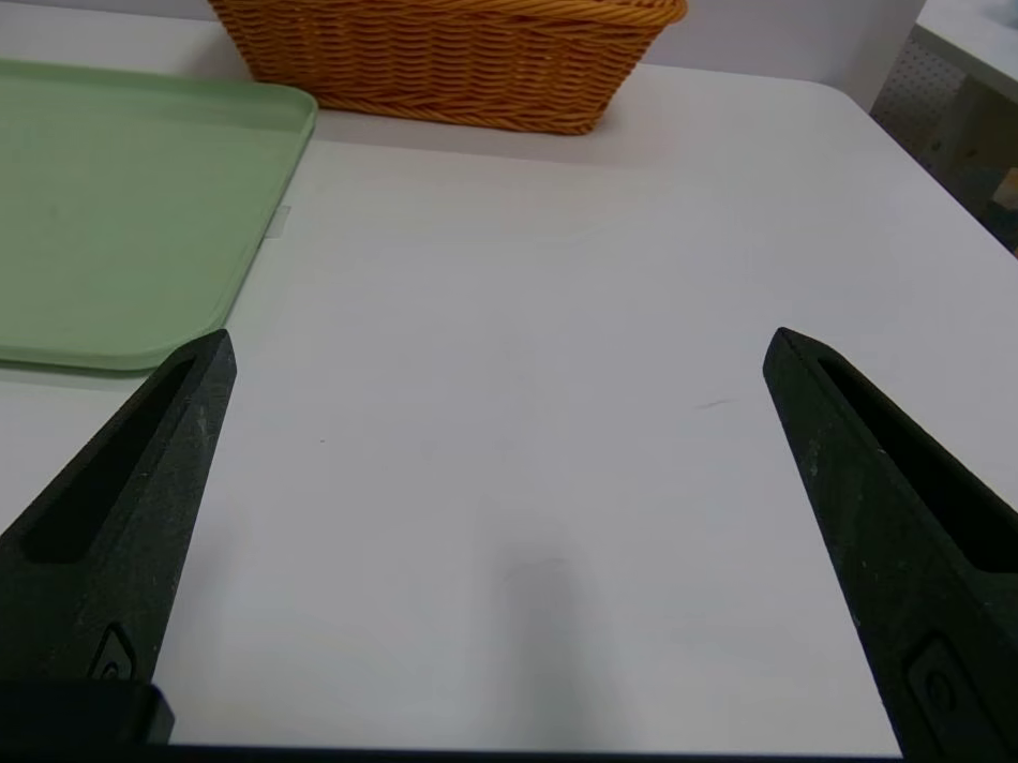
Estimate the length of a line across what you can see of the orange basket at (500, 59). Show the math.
Real span ~ 23.6 cm
Edge pixels: (246, 62), (635, 62)
Span in the image = 635 - 246 = 389 px
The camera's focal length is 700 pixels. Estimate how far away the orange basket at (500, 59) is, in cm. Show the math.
Depth = focal length * real span / span in the image = 700 * 23.6 / 389 = 42.5 cm
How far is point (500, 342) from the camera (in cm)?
29.0
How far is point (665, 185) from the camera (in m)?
0.409
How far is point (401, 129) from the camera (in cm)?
43.7
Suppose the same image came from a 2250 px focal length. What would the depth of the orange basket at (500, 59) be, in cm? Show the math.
Depth = focal length * real span / span in the image = 2250 * 23.6 / 389 = 136.5 cm
